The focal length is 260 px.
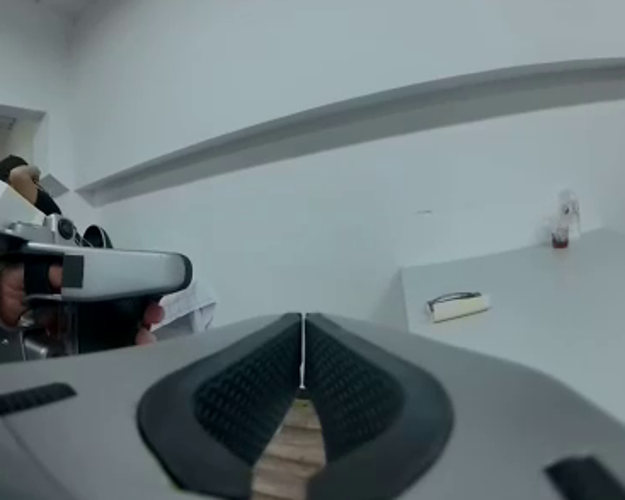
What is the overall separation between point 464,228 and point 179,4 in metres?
1.901

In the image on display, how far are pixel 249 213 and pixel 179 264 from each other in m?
1.162

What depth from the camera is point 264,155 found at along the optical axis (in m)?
1.166

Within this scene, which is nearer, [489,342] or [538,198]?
[489,342]

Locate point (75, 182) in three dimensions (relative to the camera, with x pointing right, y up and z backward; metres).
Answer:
(-1.784, 0.409, -1.458)

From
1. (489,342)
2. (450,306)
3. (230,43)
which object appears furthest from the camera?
(230,43)

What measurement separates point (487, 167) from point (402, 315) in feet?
2.521

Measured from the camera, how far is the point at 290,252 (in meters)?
1.273

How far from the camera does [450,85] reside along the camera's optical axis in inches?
32.79

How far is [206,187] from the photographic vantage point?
130.1 centimetres

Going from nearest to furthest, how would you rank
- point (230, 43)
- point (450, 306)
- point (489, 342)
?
point (489, 342) → point (450, 306) → point (230, 43)

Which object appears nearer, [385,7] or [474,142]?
[385,7]

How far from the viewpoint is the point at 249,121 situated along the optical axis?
0.987m

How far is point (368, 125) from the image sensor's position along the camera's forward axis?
3.309 ft

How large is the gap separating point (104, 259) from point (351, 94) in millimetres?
977

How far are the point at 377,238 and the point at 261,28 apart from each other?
3.620 feet

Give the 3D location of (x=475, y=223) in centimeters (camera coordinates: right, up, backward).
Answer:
(70.6, 8.7, -101.6)

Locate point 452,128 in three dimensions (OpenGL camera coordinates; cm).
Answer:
(60.0, 48.5, -92.7)

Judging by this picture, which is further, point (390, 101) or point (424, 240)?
point (424, 240)

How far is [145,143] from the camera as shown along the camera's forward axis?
46.52 inches

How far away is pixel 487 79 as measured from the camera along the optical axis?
0.784 metres

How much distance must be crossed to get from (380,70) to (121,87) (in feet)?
5.062

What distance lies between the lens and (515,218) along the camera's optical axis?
3.169 ft
